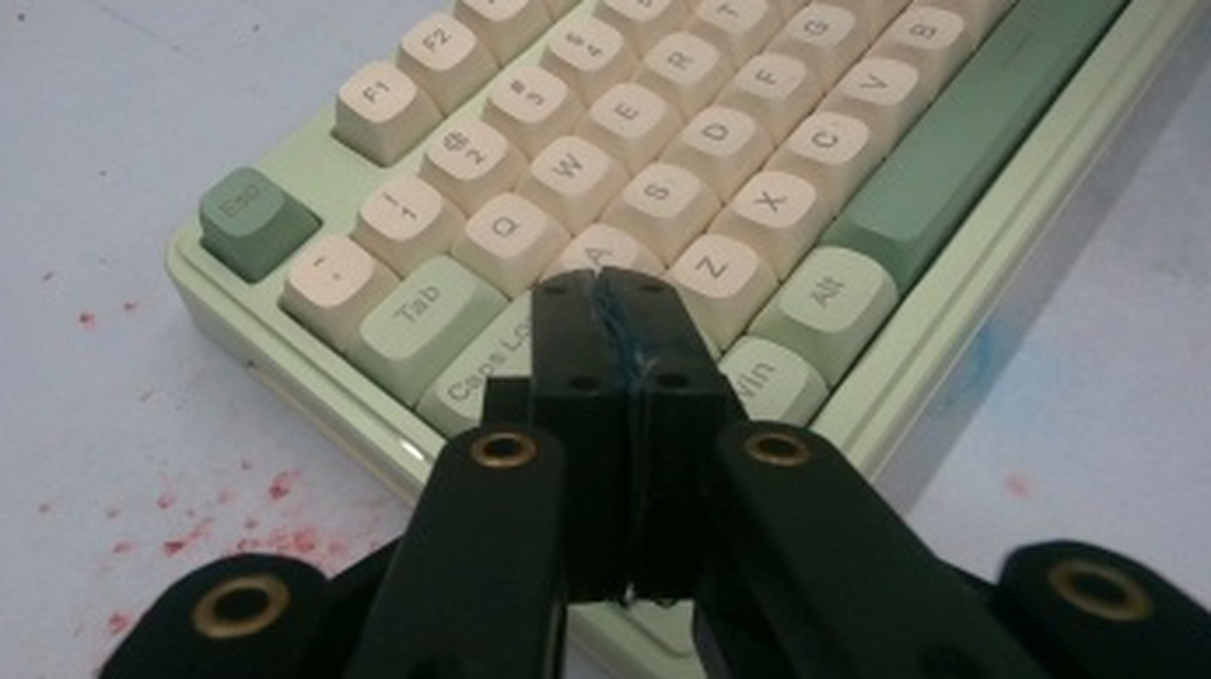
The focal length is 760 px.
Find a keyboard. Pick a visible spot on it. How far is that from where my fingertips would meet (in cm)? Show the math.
Where the fingertips would meet: pixel (590, 352), depth ≈ 10.8 cm
Keyboard: pixel (799, 138), depth ≈ 14.8 cm
Ahead = object depth − fingertip depth = 14.8 − 10.8 = 4.0 cm
Right of the fingertips ≈ 4.3 cm
Down from the fingertips ≈ -4.4 cm
Distance = √(ahead² + right² + down²) = √(4.0² + 4.3² + (-4.4)²) = 7.3 cm
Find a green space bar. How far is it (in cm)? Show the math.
Position in the image: (897, 218)
Edge pixels: (956, 79), (1024, 135)
Apparent span = √((1024 − 956)² + (135 − 79)²) = 88 px
True span ≈ 1.7 cm
Depth = focal length × true span ÷ apparent span = 760 × 1.7 ÷ 88 = 14.7 cm
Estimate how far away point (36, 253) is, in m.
0.212
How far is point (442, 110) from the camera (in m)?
0.169
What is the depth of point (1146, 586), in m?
0.061
